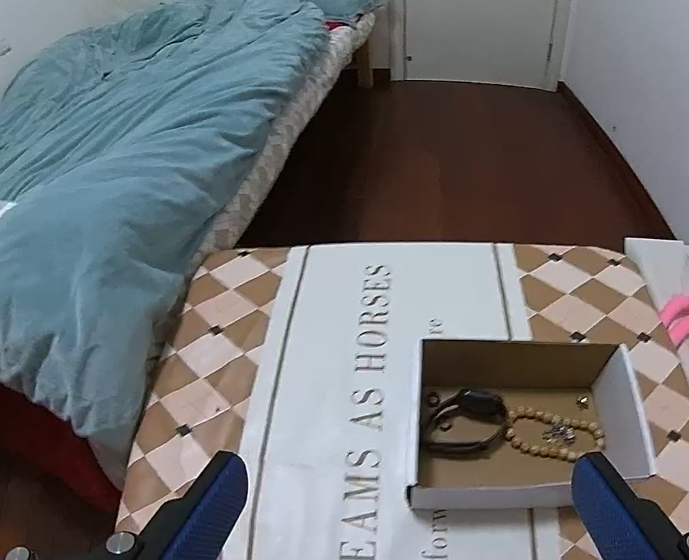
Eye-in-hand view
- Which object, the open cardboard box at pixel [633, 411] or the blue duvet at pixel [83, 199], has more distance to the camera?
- the blue duvet
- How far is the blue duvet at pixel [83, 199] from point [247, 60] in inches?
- 21.0 inches
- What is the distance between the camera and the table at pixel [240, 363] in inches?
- 15.8 inches
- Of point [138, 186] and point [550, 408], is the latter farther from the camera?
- nope
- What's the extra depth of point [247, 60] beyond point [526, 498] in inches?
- 21.0 inches
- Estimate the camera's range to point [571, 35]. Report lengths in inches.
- 66.9 inches
